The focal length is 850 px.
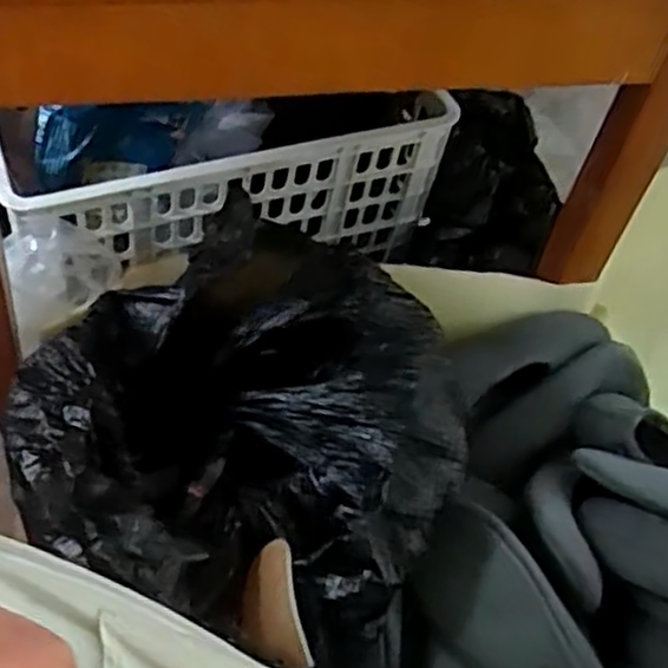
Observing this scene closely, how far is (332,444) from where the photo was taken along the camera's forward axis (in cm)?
70.3

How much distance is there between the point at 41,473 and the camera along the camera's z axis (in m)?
0.605

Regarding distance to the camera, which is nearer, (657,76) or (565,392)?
(657,76)

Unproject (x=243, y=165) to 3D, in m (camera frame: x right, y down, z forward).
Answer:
(-0.092, -0.171, 0.844)

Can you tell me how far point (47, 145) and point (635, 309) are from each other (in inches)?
28.61

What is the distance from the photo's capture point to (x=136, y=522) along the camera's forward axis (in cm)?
59.7

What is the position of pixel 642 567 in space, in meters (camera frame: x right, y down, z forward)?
(0.256, 0.193, 0.757)

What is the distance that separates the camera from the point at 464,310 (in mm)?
889

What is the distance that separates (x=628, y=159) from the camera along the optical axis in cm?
74.5

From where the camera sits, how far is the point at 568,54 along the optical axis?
61.8cm

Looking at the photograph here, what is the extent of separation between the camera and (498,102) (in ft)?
3.610

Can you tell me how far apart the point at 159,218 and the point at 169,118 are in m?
0.106

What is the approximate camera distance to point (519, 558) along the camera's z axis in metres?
0.702

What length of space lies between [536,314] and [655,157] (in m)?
0.205

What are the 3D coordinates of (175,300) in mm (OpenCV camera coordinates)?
(-150, -32, 788)

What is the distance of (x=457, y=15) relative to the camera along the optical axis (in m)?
0.560

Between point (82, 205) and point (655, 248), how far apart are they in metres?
0.720

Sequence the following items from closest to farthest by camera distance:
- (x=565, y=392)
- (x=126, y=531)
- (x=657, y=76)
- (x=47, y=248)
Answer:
(x=126, y=531) < (x=657, y=76) < (x=47, y=248) < (x=565, y=392)

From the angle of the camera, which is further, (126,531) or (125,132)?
(125,132)

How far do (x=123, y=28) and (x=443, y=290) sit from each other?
0.468m

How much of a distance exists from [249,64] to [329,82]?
6.0cm

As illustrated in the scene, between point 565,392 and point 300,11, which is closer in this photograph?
point 300,11

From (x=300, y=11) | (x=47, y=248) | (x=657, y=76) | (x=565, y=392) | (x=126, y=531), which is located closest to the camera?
(x=300, y=11)
